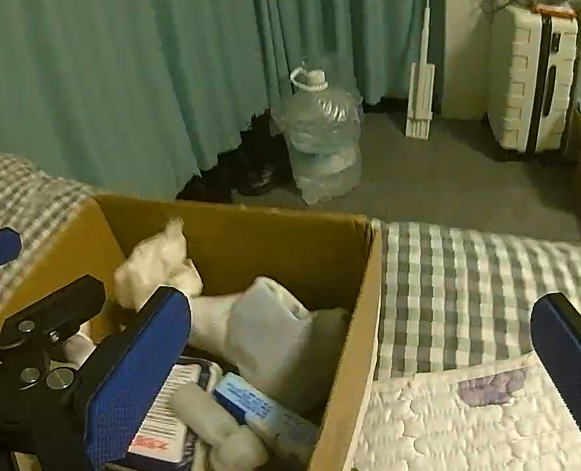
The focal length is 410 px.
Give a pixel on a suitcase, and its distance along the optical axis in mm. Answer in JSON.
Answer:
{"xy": [531, 79], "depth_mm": 1231}

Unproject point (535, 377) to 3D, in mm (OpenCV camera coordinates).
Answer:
(154, 100, 226)

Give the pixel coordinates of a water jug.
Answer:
[323,140]

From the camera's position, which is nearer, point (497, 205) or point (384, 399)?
point (384, 399)

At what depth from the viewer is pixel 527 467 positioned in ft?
0.622

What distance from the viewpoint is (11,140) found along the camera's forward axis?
0.802 m

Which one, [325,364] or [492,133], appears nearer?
[325,364]

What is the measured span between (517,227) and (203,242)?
1.257 metres

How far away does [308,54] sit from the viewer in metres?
1.901

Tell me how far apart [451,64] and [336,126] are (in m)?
0.774

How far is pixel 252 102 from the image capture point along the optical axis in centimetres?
192.3

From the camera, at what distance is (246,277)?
0.290 m

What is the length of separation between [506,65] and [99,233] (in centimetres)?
150.1

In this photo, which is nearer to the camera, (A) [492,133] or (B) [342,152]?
(B) [342,152]

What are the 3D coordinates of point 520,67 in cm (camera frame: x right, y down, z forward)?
(81.1, -58.9, 121.5)

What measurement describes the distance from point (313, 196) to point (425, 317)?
127.2 centimetres

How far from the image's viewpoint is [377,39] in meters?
1.761

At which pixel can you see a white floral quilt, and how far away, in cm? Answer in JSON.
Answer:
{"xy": [497, 447], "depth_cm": 20.5}

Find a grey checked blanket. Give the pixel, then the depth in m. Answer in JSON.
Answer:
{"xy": [497, 294], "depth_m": 0.280}

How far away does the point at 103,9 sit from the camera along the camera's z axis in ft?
3.157

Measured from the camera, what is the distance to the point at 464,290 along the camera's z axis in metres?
0.289
